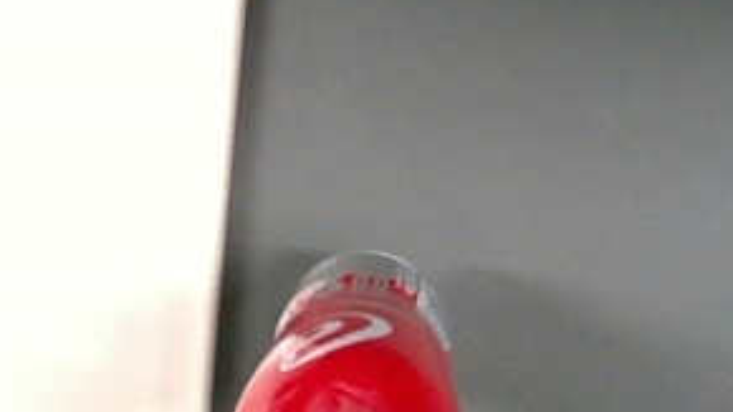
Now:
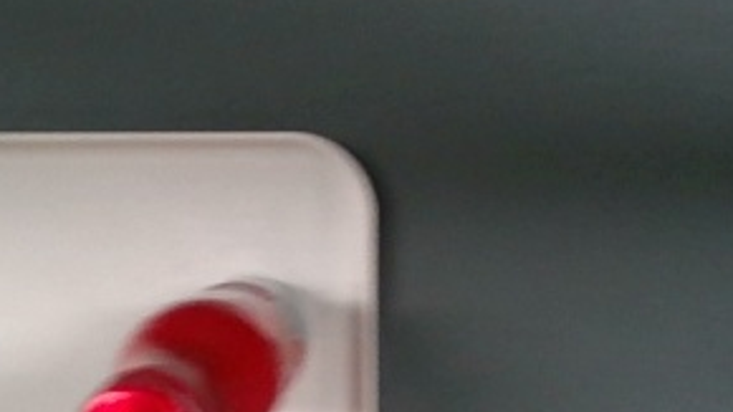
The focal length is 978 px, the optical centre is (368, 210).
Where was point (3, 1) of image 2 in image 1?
out of view
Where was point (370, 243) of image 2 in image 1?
out of view
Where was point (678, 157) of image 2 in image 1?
out of view
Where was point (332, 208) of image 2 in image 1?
out of view
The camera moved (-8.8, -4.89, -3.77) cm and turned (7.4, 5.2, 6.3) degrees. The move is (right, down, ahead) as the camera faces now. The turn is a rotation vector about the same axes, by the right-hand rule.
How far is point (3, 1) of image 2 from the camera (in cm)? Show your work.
Match in image 1: out of view, so can't triangulate
Depth ~ 41.0 cm
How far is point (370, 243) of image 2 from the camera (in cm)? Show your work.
Match in image 1: out of view, so can't triangulate
Depth ~ 40.8 cm
